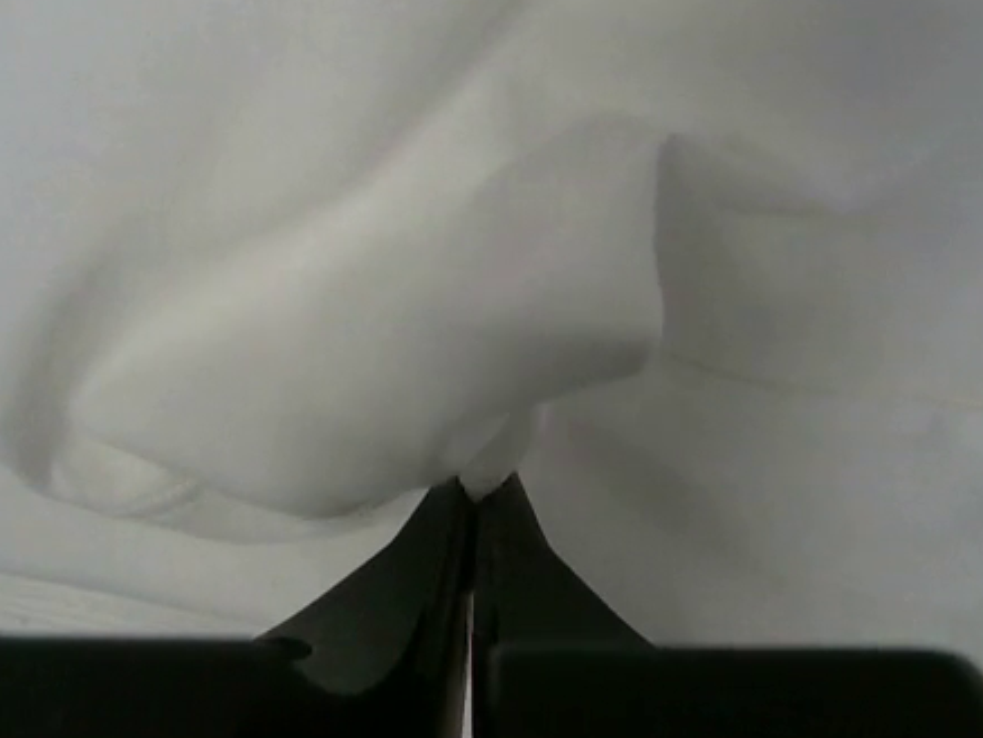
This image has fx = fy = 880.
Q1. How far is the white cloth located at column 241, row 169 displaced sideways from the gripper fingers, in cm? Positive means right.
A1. -4.1

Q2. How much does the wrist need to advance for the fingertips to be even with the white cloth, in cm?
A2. 4.0

